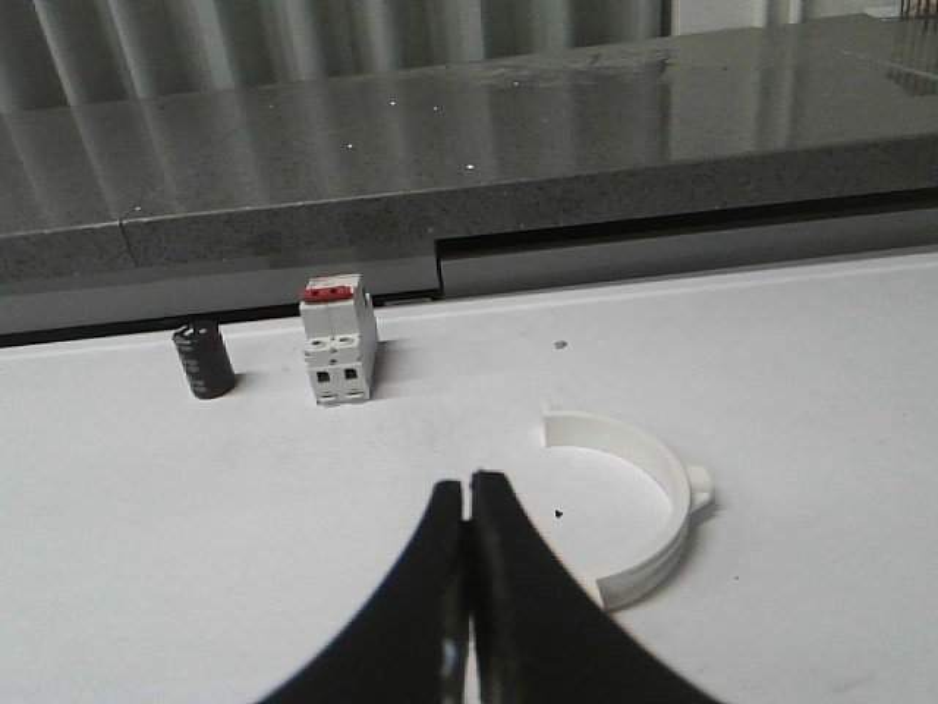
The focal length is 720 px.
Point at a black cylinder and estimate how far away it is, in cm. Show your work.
Location: (200, 345)
Edge pixels: (192, 323), (218, 395)
Size in the image = √((218 − 192)² + (395 − 323)²) = 77 px
Actual size ≈ 5.2 cm
Distance from the camera = focal length × actual size ÷ size in the image = 720 × 5.2 ÷ 77 = 48.6 cm
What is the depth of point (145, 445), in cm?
45.9
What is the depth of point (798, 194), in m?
0.53
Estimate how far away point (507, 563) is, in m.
0.09
